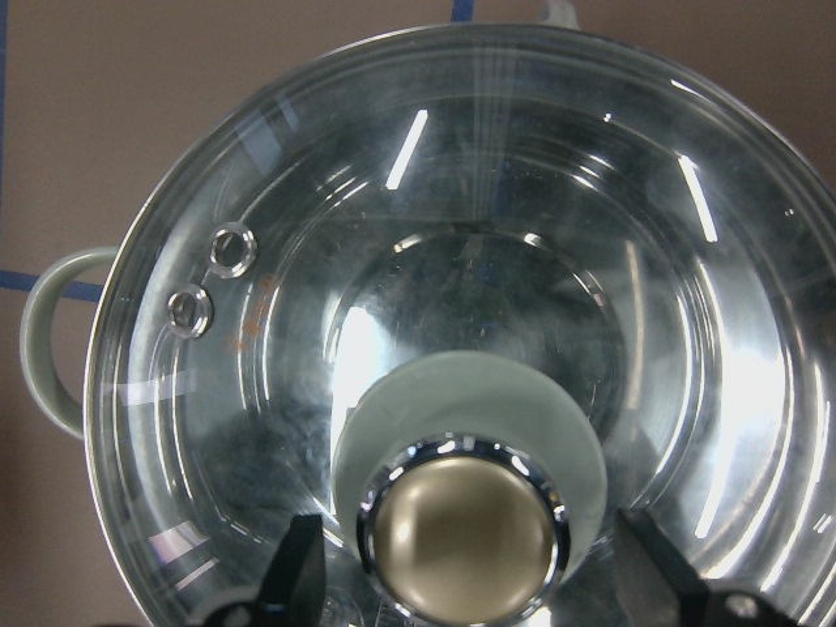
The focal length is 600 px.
Moving at the same steady speed straight from the camera, which could the gripper reach last, the lid or the beige knob?
the lid

If a lamp at the camera lit two equally pale objects, which would get less light, the beige knob or the lid?
the lid

